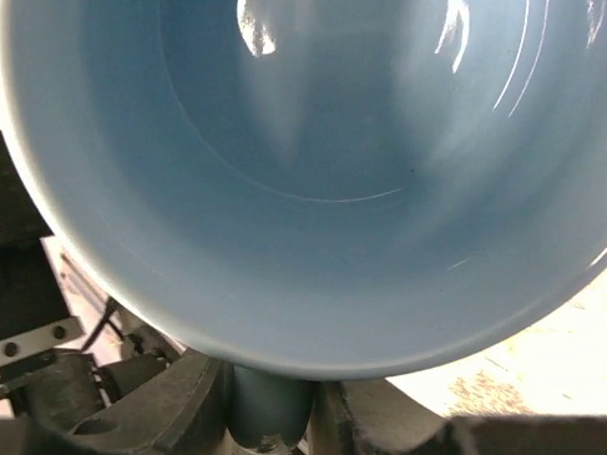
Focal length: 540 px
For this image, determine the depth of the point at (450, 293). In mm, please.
88 millimeters
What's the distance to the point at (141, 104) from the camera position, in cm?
10.3 centimeters
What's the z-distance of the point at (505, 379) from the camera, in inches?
10.8 inches
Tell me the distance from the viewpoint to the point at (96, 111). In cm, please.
9.2 centimeters
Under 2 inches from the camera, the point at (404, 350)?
no
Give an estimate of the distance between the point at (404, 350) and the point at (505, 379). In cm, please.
21.8 centimeters
